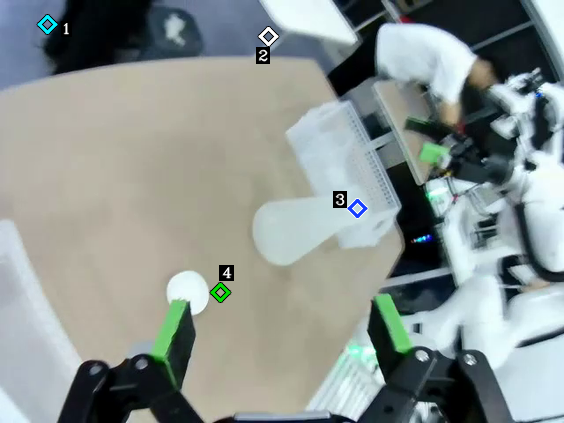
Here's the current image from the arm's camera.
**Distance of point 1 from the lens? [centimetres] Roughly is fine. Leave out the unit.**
98

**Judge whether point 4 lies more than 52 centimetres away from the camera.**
no

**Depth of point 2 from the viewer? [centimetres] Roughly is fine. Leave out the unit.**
242

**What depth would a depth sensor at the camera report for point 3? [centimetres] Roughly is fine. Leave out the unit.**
40

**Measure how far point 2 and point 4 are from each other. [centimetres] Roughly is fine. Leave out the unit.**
258

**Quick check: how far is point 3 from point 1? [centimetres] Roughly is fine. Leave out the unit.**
158

